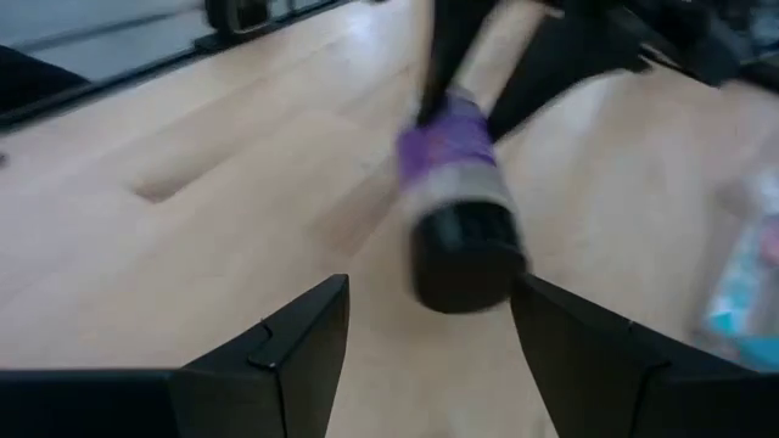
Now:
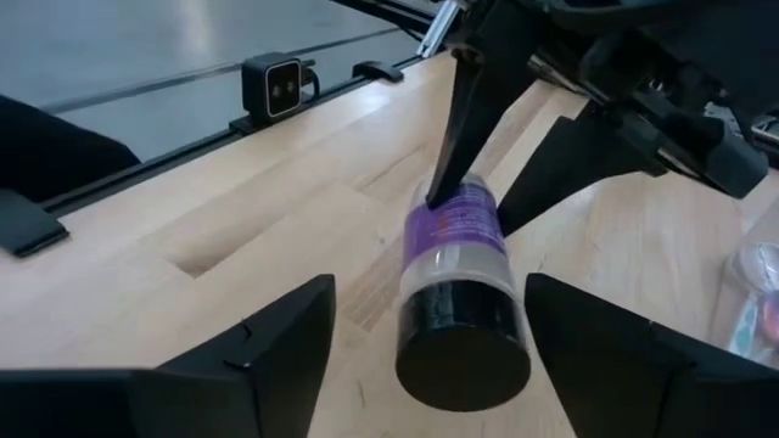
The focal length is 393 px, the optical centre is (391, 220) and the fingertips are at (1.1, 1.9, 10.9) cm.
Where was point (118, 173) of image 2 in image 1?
[61, 94]
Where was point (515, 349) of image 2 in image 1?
[513, 255]
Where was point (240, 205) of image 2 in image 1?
[204, 129]
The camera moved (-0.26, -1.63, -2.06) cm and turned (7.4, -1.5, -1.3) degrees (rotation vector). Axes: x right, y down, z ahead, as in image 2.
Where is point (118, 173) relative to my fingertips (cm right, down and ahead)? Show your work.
In image 1: (61, 94)
Lens distortion: small
Corrected for the turn = (61, 94) rotated by (-7.4, 1.5, 1.3) degrees = (91, 143)
Disparity in y = 143 − 173 = -30 px
Pixels from centre = 143 − 220 = -77 px
Depth = (focal length × move down − pixels from centre × move ahead) ÷ disparity = (393 × (-1.63) − (-77) × (-2.06)) ÷ (-30) = (-640.59 − 158.62) ÷ (-30) = -799.21 ÷ (-30) = 26.6 cm
Right of the camera ≈ -18.7 cm
Down from the camera ≈ -3.3 cm
From the fingertips = (right, down, depth) − fingertips = (-18.7, -3.3, 26.6) − (1.1, 1.9, 10.9) = (-19.8, -5.2, 15.7) cm
Between the fingers? no
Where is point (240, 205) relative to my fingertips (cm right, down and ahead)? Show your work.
In image 1: (204, 129)
Lens distortion: small
Corrected for the turn = (204, 129) rotated by (-7.4, 1.5, 1.3) degrees = (222, 178)
Disparity in y = 178 − 205 = -27 px
Pixels from centre = 178 − 220 = -42 px
Depth = (focal length × move down − pixels from centre × move ahead) ÷ disparity = (393 × (-1.63) − (-42) × (-2.06)) ÷ (-27) = (-640.59 − 86.52) ÷ (-27) = -727.11 ÷ (-27) = 26.9 cm
Right of the camera = (x − centre x) × depth ÷ focal length = (240 − 391) × 26.9 ÷ 393 = -10.3 cm
Down from the camera = (y − centre y) × depth ÷ focal length = (205 − 220) × 26.9 ÷ 393 = -1.0 cm
From the fingertips = (right, down, depth) − fingertips = (-10.3, -1.0, 26.9) − (1.1, 1.9, 10.9) = (-11.4, -2.9, 16.0) cm
Between the fingers? no
